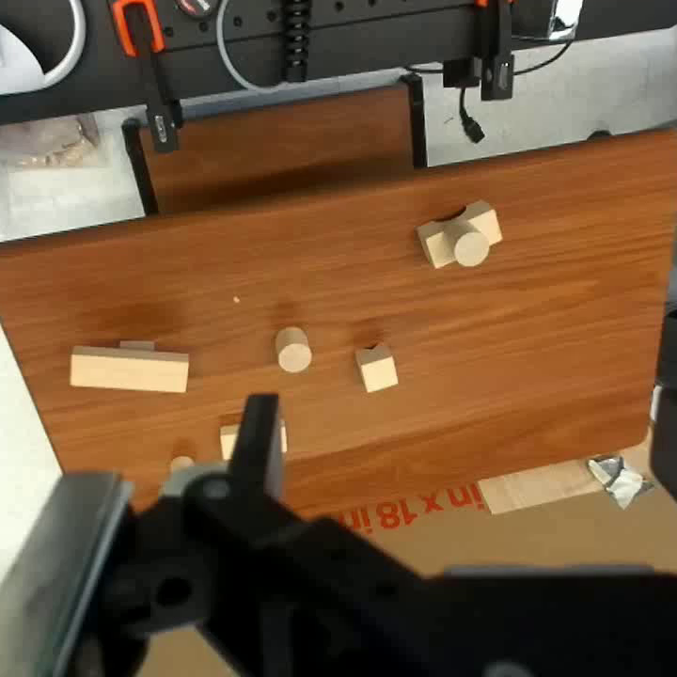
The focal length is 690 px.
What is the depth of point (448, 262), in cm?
57.8
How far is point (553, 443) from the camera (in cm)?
74.8
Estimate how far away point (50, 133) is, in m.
1.182
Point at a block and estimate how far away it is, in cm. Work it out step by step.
Position in the image: (104, 368)
Opposite edges: (70, 365), (188, 372)
Span in pixels = √((188 − 70)² + (372 − 365)²) = 118 px
Actual span ≈ 9.1 cm
Distance from the camera = focal length × actual span ÷ span in pixels = 690 × 9.1 ÷ 118 = 53.2 cm
